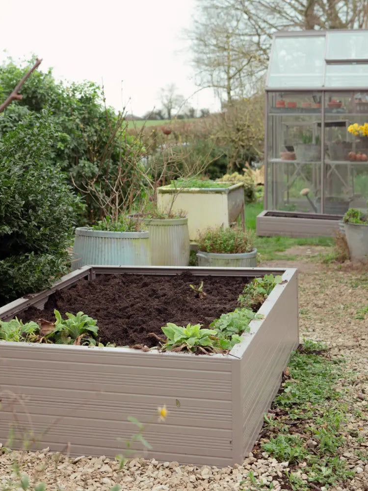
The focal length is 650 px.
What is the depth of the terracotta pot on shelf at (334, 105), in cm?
1094.5
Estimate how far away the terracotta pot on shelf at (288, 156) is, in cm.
1137.5
